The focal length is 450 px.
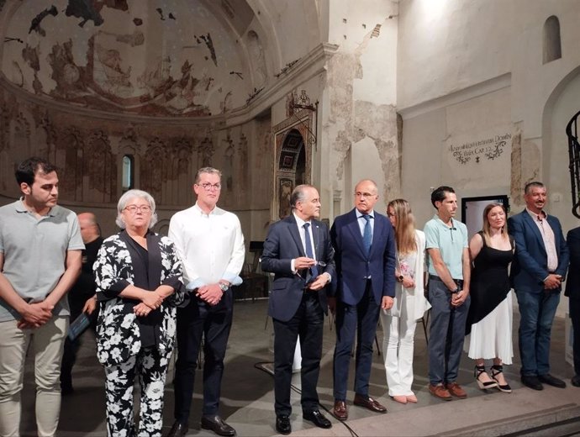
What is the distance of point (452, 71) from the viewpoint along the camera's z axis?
1013 centimetres

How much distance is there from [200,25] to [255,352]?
44.8ft

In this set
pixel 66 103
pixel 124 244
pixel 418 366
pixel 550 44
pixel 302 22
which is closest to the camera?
pixel 124 244

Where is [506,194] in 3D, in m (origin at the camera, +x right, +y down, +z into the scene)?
(4.31, -0.48, 9.03)

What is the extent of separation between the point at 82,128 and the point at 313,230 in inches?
559

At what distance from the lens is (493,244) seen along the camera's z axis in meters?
4.31

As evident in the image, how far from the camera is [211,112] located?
16891 millimetres

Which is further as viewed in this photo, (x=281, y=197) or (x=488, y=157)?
(x=281, y=197)

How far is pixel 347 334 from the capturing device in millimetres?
3695

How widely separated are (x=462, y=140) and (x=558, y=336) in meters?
4.86

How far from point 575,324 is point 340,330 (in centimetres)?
261

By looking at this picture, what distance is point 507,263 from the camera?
4.33 m

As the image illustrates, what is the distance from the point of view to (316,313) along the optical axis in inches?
138

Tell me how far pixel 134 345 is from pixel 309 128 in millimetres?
9246

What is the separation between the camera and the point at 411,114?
11.5m

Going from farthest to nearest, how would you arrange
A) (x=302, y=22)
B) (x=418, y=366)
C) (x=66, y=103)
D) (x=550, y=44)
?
(x=66, y=103) → (x=302, y=22) → (x=550, y=44) → (x=418, y=366)

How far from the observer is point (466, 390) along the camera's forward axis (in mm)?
4375

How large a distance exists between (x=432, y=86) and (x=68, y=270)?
9.63 m

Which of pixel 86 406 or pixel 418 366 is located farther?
pixel 418 366

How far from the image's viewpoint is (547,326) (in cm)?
445

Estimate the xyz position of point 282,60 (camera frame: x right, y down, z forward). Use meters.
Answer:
(-0.21, -4.52, 13.02)

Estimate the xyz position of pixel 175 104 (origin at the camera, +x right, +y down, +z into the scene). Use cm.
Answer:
(-423, -420, 1672)
